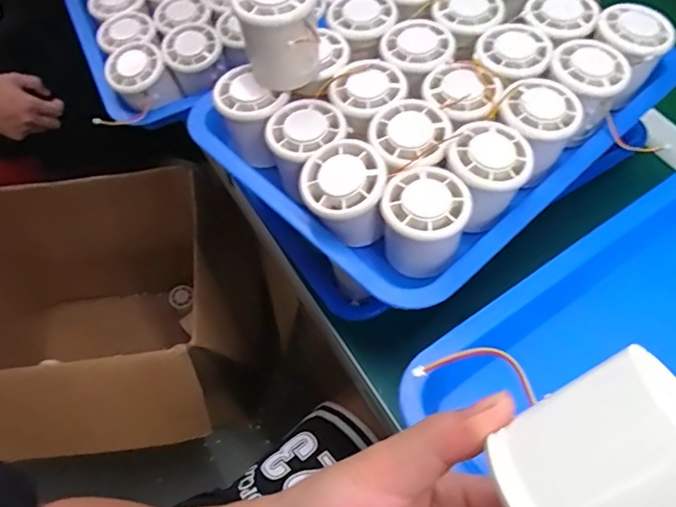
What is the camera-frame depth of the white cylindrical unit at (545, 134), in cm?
37.7
